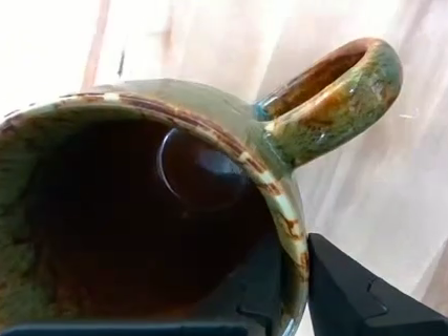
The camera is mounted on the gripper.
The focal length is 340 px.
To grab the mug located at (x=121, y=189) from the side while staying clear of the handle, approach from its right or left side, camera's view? Left.
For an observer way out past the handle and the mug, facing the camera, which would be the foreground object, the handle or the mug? The mug.
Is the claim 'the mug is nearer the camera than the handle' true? No.
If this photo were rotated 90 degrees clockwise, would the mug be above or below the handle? Above.
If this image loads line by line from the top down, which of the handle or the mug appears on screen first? The handle.
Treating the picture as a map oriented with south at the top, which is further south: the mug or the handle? The handle.
